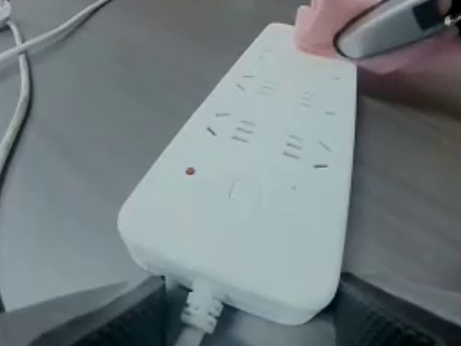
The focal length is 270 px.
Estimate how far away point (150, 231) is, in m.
0.10
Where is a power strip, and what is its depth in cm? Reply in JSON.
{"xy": [240, 208], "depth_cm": 10.1}
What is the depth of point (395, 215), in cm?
13.9
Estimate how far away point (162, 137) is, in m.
0.16
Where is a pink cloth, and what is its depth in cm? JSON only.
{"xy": [332, 9], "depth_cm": 17.9}
